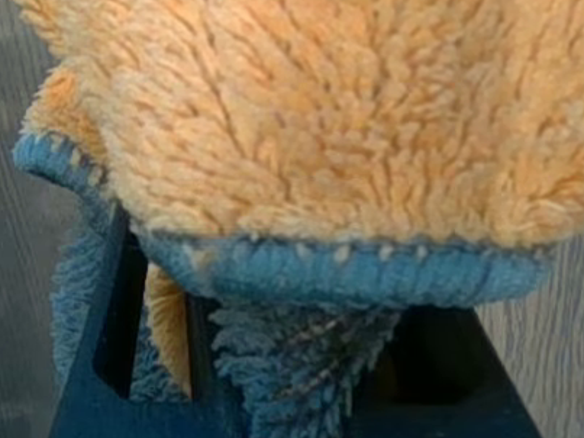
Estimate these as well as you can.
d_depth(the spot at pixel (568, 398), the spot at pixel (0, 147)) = 9.9 cm
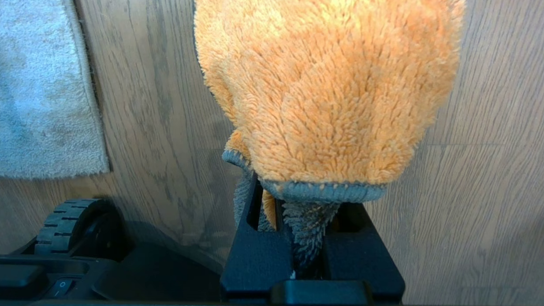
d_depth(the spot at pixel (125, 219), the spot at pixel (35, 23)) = 13.5 cm
